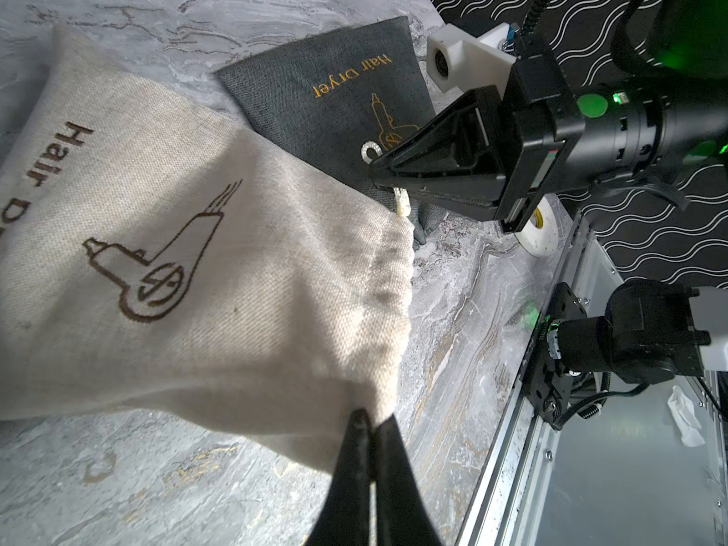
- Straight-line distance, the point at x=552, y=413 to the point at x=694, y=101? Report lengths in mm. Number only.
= 329
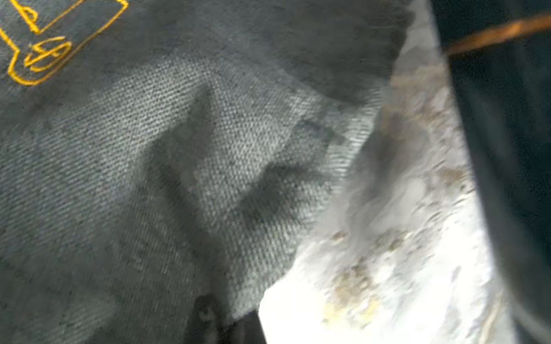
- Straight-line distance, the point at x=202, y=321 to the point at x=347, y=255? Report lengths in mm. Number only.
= 121
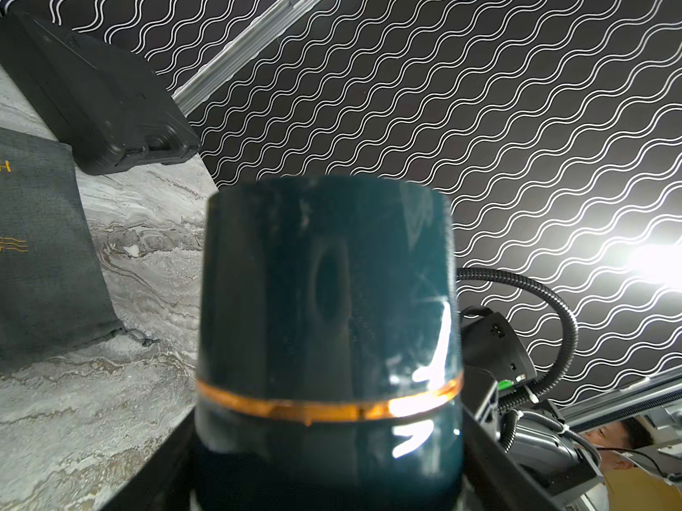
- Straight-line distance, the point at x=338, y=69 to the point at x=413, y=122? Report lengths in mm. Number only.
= 204
